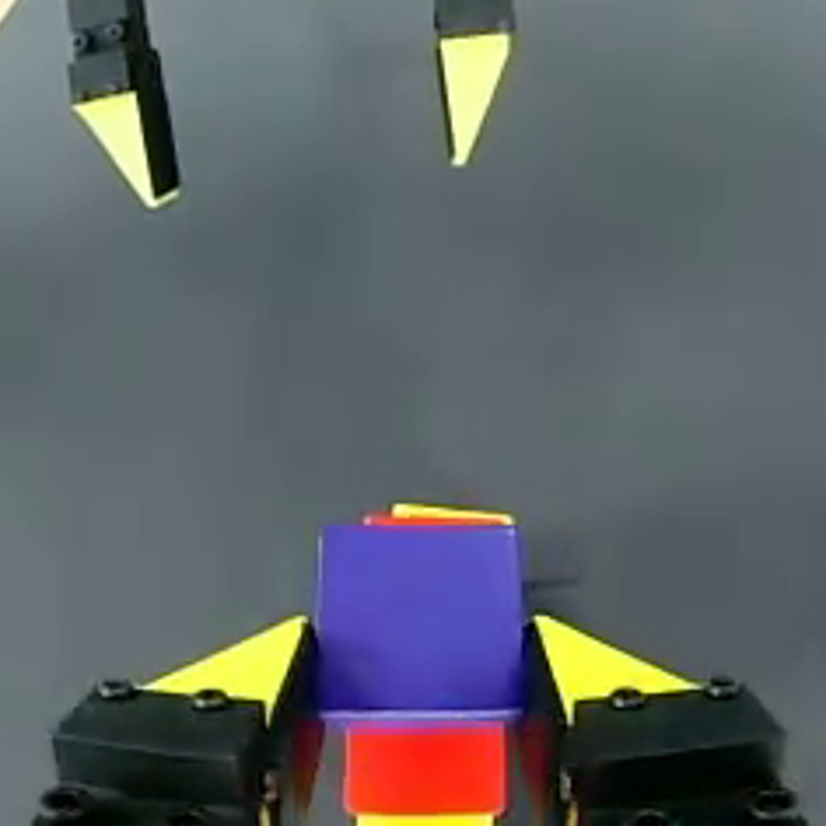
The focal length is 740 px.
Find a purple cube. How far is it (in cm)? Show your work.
Position in the image: (418, 610)
Opposite edges: (316, 624), (523, 624)
Apparent size = 523 - 316 = 207 px
Actual size ≈ 3.0 cm
Depth = focal length * actual size / apparent size = 740 * 3.0 / 207 = 10.7 cm
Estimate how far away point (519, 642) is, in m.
0.099
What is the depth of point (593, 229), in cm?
34.4
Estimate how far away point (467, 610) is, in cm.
10.1
